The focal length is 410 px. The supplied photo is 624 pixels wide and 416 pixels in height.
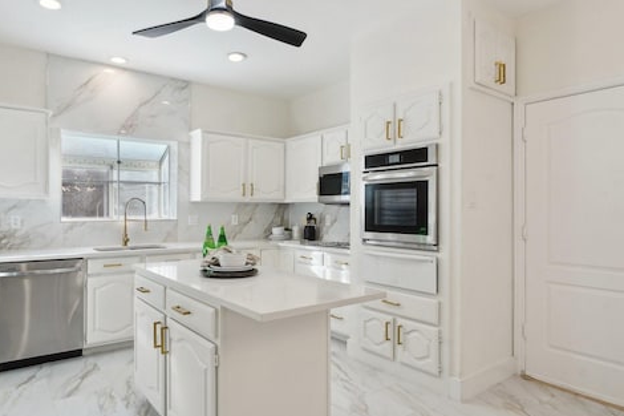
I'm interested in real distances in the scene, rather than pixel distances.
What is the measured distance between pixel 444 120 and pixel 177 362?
2233 millimetres

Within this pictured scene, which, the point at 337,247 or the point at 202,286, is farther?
the point at 337,247

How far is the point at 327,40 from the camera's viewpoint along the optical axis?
11.7ft

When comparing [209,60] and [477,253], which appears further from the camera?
[209,60]

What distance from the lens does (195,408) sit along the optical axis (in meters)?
1.75

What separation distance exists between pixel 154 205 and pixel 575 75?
3901 mm

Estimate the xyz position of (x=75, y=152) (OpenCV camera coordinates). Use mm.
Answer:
(-2365, -556, 3890)

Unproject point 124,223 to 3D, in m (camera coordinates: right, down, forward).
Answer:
(-1.96, 0.17, 4.08)

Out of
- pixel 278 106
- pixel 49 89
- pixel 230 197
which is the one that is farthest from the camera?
pixel 278 106

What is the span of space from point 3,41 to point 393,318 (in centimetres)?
394

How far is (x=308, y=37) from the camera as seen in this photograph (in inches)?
137

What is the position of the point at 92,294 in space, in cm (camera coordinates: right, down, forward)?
(-187, 73, 329)

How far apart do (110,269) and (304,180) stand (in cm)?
225

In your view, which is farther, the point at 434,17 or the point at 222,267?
the point at 434,17

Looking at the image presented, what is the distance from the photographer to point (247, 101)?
509cm

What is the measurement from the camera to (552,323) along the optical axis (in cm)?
303

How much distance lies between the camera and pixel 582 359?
2886 millimetres

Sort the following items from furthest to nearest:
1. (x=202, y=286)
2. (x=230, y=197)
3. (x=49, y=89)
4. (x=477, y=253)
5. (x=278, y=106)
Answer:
(x=278, y=106)
(x=230, y=197)
(x=49, y=89)
(x=477, y=253)
(x=202, y=286)

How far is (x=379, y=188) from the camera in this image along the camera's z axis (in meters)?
3.22

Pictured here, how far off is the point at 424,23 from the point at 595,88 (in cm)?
117

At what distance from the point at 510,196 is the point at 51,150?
3956mm

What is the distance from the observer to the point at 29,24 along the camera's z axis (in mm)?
3018

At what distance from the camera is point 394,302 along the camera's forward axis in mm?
3100
